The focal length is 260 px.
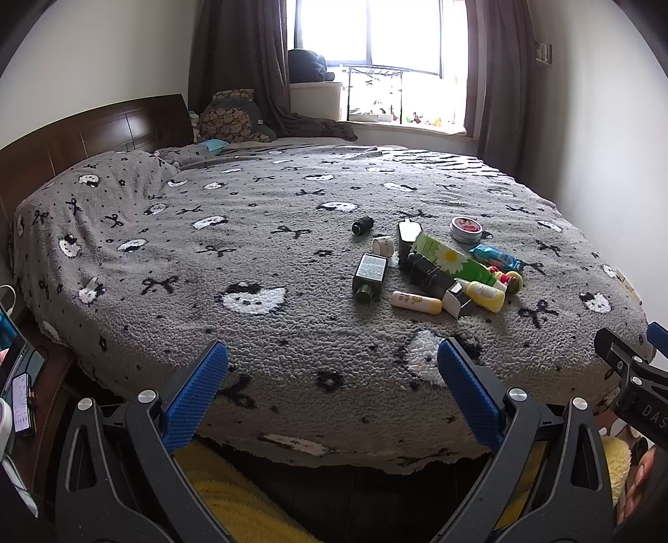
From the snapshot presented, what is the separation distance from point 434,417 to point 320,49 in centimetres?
274.1

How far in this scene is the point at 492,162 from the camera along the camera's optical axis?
1.488 metres

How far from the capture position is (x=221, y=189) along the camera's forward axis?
743 mm

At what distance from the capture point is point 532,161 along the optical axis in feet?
4.556

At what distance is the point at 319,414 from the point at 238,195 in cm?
64.0

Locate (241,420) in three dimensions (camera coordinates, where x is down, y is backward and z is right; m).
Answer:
(0.186, -0.261, -0.114)

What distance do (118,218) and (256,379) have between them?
712mm

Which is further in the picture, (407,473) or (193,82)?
(193,82)

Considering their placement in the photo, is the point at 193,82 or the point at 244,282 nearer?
the point at 244,282

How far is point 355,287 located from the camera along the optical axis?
0.342m

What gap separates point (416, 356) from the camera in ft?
0.871

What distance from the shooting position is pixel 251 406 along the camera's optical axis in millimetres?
252

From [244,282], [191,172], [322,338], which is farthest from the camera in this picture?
[191,172]

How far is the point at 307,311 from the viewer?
0.320 meters

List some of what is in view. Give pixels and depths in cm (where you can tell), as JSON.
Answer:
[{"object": "round tin", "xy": [466, 229], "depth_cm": 45.8}, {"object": "wooden headboard", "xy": [84, 133]}, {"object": "green daisy tube", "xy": [452, 259], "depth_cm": 36.4}, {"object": "bed", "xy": [250, 250], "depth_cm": 45.0}, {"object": "phone", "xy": [21, 403]}, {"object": "blue packet", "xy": [494, 256], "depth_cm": 39.2}]

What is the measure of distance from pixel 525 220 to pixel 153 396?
0.792 metres

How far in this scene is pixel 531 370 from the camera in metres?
0.233

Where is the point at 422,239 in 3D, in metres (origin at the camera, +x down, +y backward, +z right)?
(-0.046, -0.391, 0.139)
